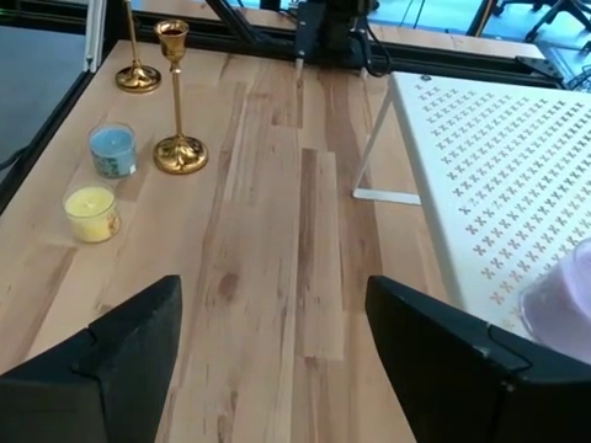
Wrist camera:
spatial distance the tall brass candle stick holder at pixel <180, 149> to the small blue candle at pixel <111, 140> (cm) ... 8
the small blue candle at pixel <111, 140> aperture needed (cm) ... 5
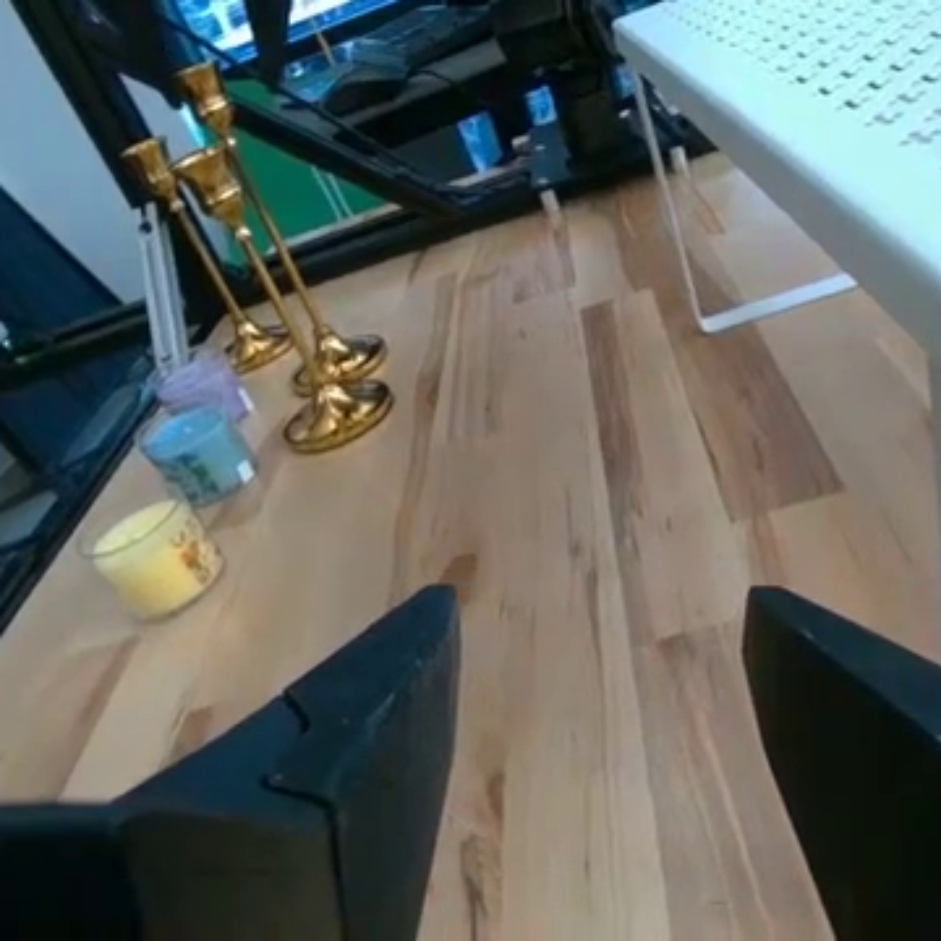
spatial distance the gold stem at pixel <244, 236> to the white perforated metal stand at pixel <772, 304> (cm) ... 27
